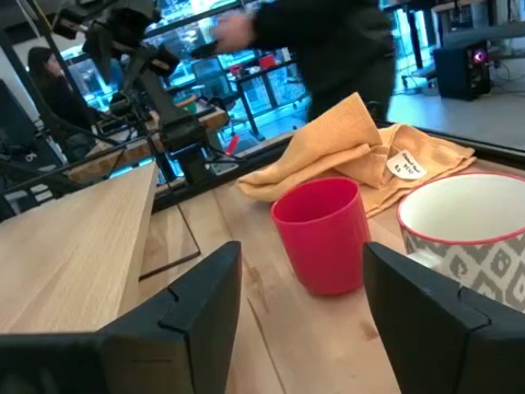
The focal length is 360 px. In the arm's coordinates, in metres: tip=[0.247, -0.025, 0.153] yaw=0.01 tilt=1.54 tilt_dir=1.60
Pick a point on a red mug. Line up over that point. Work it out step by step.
Red mug: at (323, 234)
Where the gripper would land: below the image
Error right in the image ≈ -0.002 m
Error up in the image ≈ 0.173 m
Image right, in the arm's axes = (cos(yaw), sin(yaw)) = (cos(0.01), sin(0.01)) = (1.000, 0.010)
Image up, in the arm's axes = (-sin(yaw), cos(yaw)) = (-0.010, 1.000)
Move = error right · image right + error up · image up = -0.002 · (1.000, 0.010) + 0.173 · (-0.010, 1.000) = (-0.004, 0.173) m
New position = tip + move = (0.247, -0.025) + (-0.004, 0.173) = (0.243, 0.148) m
Distance to move = √((-0.004)² + 0.173²) = 0.173 m
Lined up before moving (within 0.02 m)? 0.173 ≥ 0.02, so no
